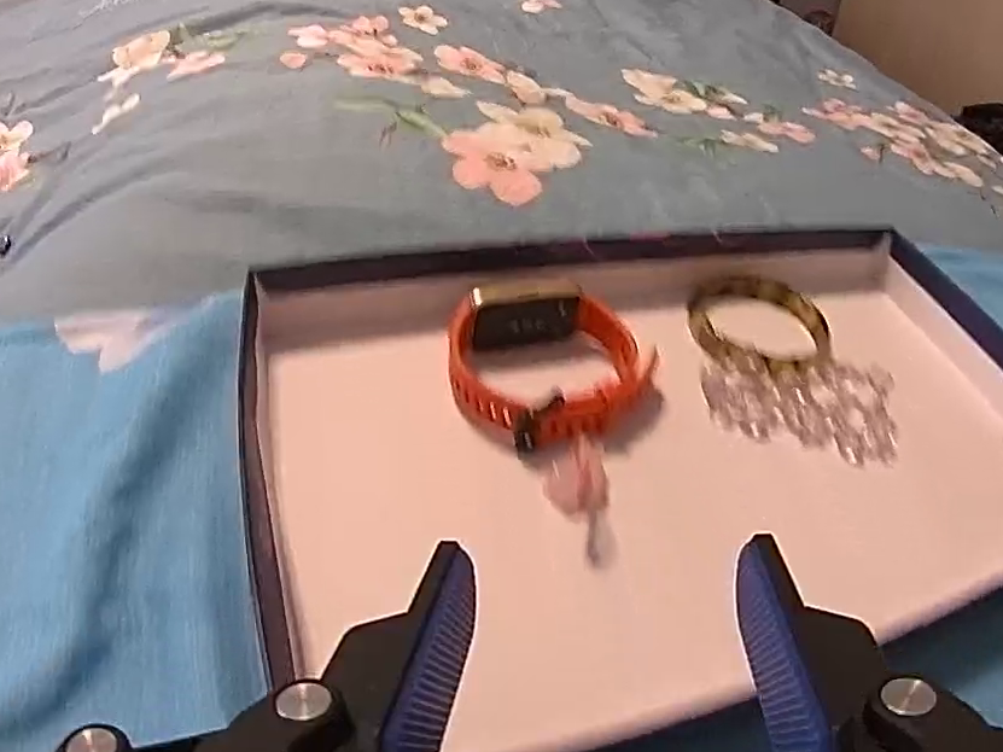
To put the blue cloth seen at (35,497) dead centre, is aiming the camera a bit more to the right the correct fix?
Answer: No
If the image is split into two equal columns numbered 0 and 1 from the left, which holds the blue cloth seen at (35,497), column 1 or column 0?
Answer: Column 0
